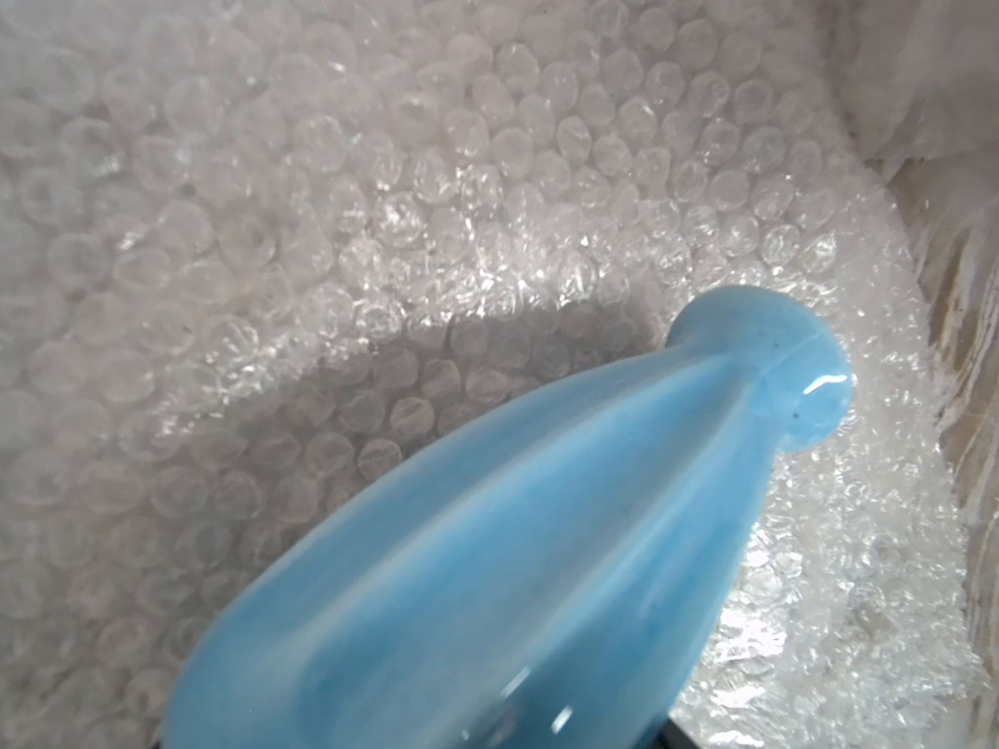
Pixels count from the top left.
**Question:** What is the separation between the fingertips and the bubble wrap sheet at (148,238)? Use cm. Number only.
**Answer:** 9.7

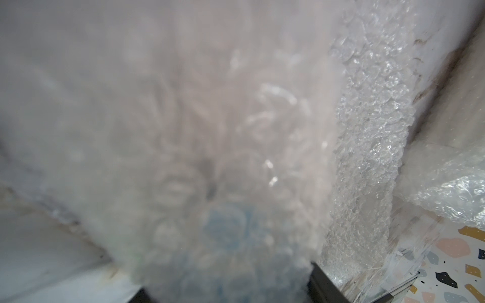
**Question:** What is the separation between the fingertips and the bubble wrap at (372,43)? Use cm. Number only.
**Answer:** 14.2

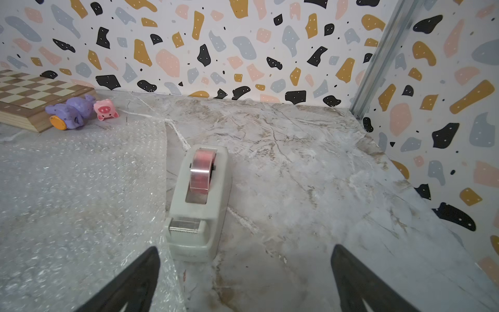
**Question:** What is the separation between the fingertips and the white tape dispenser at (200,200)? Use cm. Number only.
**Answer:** 10.1

